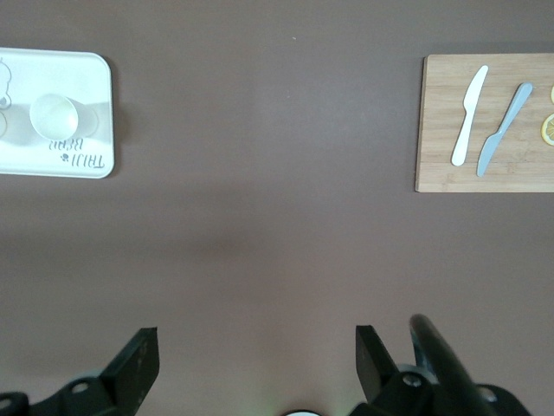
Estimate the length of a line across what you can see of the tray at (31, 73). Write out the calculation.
True size ≈ 22.2 cm
Edge pixels: (57, 51), (57, 176)
Size in pixels = 176 - 51 = 125 px
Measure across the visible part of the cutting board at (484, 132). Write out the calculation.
True size ≈ 24.0 cm
Edge pixels: (484, 55), (484, 191)
Size in pixels = 191 - 55 = 136 px
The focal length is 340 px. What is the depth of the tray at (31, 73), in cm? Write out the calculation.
Distance from the camera = focal length * true size / size in pixels = 340 * 22.2 / 125 = 60.4 cm
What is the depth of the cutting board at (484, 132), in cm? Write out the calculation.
Distance from the camera = focal length * true size / size in pixels = 340 * 24.0 / 136 = 60.0 cm
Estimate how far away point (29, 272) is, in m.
0.67
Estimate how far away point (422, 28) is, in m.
0.58
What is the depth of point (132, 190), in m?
0.64
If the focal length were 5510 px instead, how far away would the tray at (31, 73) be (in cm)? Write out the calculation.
Distance from the camera = focal length * true size / size in pixels = 5510 * 22.2 / 125 = 978.6 cm
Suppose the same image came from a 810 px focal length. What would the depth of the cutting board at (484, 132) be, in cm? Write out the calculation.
Distance from the camera = focal length * true size / size in pixels = 810 * 24.0 / 136 = 142.9 cm
